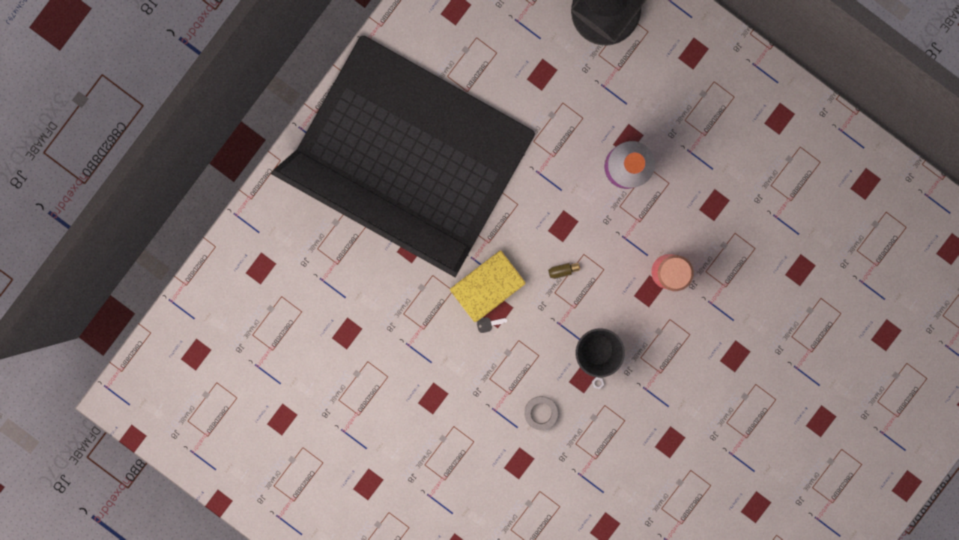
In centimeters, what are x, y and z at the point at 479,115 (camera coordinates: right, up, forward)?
(0.1, 23.3, 363.0)

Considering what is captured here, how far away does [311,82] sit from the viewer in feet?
14.291

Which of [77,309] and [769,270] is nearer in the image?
[769,270]

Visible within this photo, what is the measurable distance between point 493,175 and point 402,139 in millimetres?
147

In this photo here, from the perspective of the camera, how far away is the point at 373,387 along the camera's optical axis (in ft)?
11.971

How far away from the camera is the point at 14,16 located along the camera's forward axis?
14.284ft

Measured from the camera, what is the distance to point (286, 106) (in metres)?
4.357

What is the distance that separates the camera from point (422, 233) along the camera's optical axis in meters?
3.555

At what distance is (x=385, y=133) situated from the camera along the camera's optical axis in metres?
3.629

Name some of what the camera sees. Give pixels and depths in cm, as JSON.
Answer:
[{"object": "laptop", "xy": [407, 155], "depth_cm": 363.0}, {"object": "sponge", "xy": [487, 286], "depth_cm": 360.7}]

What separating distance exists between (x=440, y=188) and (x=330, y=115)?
20.0 centimetres

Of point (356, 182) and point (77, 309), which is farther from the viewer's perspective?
point (77, 309)

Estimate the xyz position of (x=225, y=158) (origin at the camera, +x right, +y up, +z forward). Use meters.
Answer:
(-0.460, 0.202, 4.358)

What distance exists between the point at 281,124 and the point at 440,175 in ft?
2.606

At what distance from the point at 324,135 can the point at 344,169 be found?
0.196 feet

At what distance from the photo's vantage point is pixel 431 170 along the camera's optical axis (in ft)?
11.910

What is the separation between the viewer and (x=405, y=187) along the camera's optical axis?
3632mm
